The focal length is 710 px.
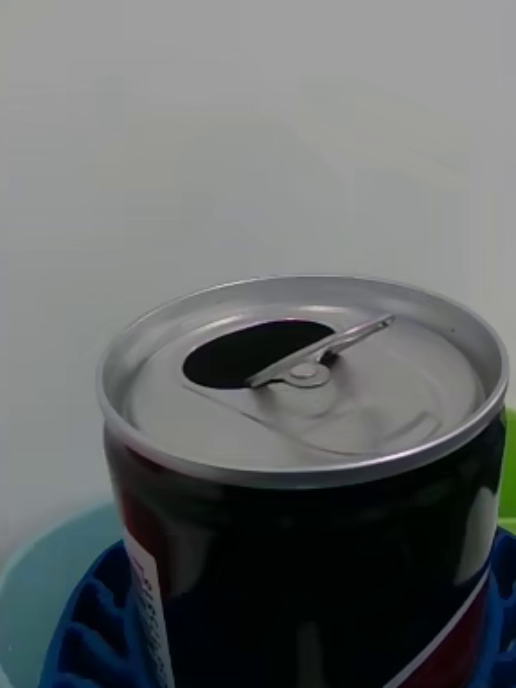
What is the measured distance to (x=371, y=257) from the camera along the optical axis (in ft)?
1.580

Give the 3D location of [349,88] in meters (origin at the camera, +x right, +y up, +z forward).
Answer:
(0.055, 0.153, 0.411)

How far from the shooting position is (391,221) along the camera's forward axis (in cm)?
48.2

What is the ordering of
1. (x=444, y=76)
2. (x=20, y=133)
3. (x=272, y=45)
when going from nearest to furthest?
(x=20, y=133) → (x=272, y=45) → (x=444, y=76)

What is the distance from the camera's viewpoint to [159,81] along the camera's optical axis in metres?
0.332

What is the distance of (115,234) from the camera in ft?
1.137

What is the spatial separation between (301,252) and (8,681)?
10.55 inches

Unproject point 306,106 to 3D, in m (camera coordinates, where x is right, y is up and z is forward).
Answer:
(0.028, 0.135, 0.395)

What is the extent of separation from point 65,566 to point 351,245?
0.837 feet

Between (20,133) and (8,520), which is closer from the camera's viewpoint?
(20,133)

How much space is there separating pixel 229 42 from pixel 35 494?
0.248 meters

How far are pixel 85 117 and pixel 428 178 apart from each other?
0.266 m

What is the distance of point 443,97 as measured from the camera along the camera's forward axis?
1.544 feet

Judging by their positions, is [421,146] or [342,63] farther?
[421,146]

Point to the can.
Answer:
(304, 521)

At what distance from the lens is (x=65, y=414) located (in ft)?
1.199

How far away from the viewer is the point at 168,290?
1.241 ft

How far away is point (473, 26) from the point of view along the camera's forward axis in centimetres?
46.5
